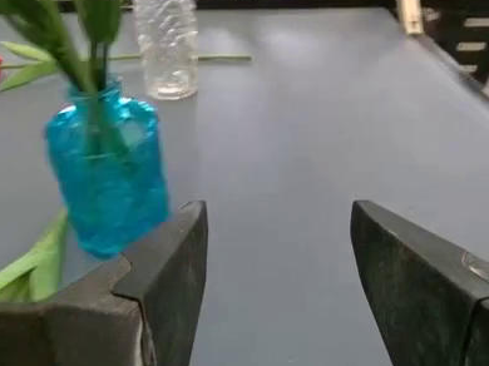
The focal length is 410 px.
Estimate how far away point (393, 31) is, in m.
0.568
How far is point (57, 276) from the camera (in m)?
0.241
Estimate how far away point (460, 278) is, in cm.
6.4
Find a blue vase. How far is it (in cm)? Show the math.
Location: (109, 173)
Endpoints: (58, 179), (160, 156)
Apparent size = sqrt((160 - 58)^2 + (179 - 156)^2) = 105 px
True size ≈ 5.8 cm
Depth = focal length * true size / apparent size = 410 * 5.8 / 105 = 22.6 cm
